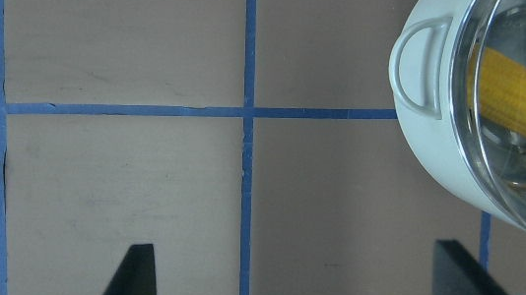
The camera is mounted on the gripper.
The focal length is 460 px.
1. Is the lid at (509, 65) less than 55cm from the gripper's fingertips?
yep
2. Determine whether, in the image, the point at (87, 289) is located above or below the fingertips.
below
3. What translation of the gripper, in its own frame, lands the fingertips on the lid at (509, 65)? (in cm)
19.5 right, 5.4 up, 21.6 forward
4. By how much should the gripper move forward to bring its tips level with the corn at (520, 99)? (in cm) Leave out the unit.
21.8
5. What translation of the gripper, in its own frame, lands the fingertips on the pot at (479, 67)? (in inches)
5.6 right, 2.2 up, 6.3 forward
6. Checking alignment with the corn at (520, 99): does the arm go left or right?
right
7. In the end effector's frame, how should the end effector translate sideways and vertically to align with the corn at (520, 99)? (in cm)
20.7 right, 2.6 up
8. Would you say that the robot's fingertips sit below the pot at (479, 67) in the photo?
yep
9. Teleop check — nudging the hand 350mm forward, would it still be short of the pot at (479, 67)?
nope
